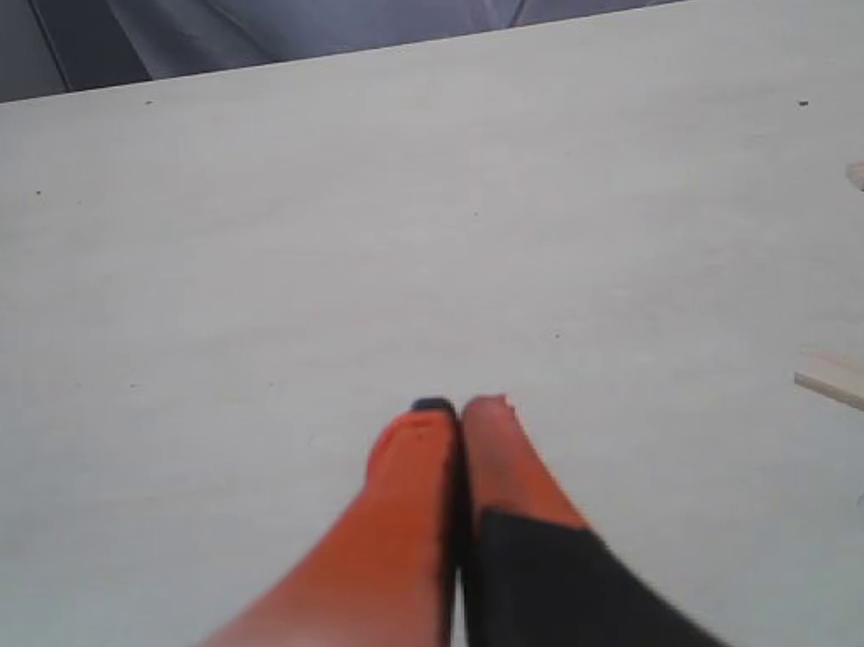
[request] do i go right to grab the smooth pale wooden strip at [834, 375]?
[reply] yes
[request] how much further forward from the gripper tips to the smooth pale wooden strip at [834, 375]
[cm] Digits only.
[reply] 19.8
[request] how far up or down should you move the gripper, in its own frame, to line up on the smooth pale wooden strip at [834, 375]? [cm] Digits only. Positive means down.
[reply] 10.1
